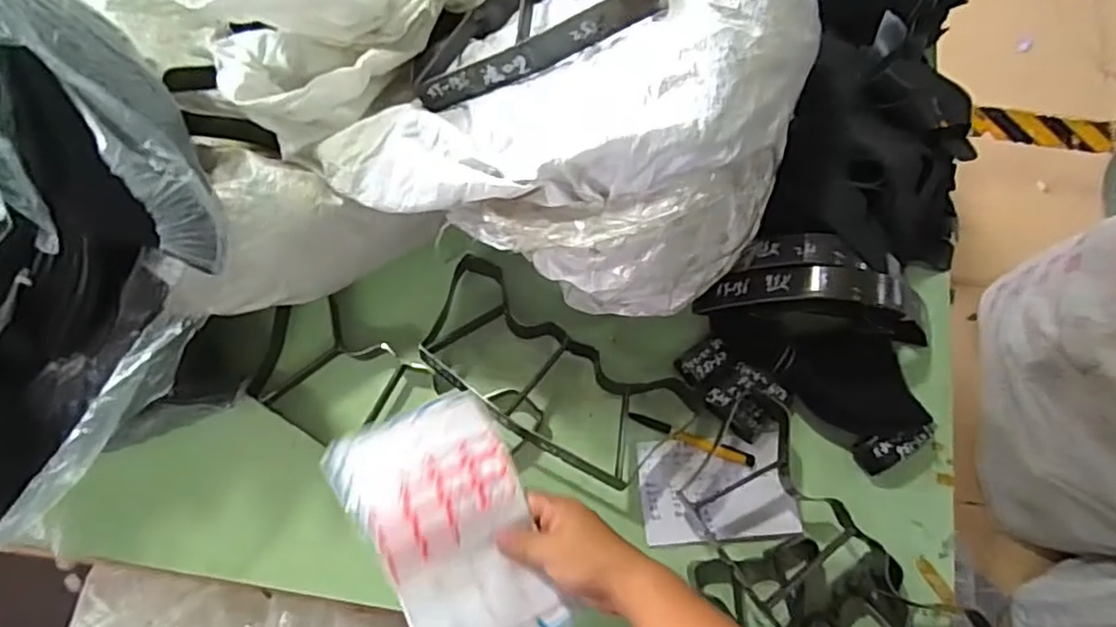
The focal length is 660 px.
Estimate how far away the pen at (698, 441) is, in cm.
69.3
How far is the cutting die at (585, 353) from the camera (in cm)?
68.3
